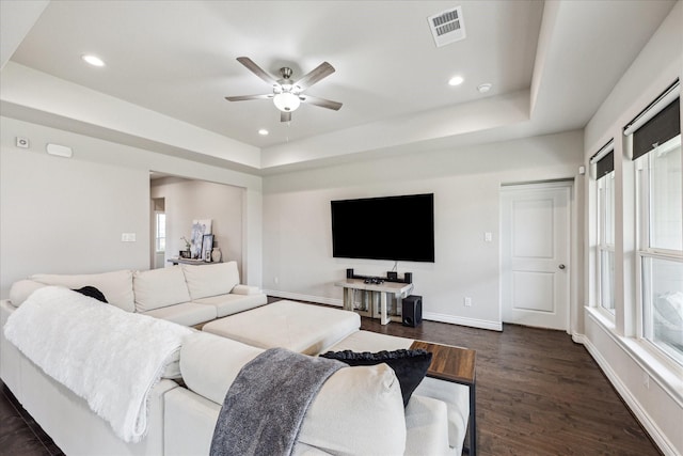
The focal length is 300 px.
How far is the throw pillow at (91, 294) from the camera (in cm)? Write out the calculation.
Edge pixels: (72, 289), (108, 302)
Physical size ≈ 32.6 cm
Size in pixels = √((108 − 72)² + (302 − 289)²) = 38 px
Distance from the camera = focal length × physical size ÷ size in pixels = 300 × 32.6 ÷ 38 = 257.4 cm
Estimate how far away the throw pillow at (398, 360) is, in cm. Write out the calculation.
Edge pixels: (321, 354), (408, 405)
Physical size ≈ 35.8 cm
Size in pixels = √((408 − 321)² + (405 − 354)²) = 101 px
Distance from the camera = focal length × physical size ÷ size in pixels = 300 × 35.8 ÷ 101 = 106.3 cm
